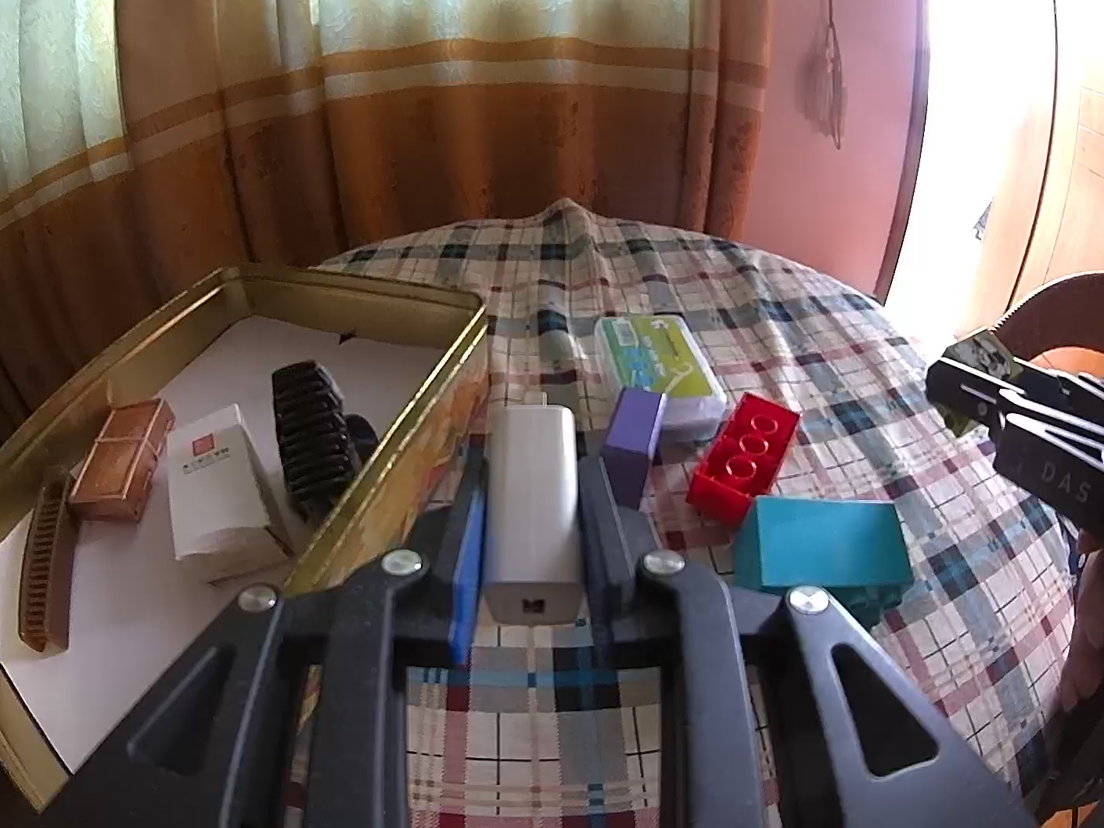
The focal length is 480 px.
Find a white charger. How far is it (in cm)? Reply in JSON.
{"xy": [530, 505], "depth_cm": 10.0}
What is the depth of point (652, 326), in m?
0.256
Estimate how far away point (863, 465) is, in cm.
19.2
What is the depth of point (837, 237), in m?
0.834
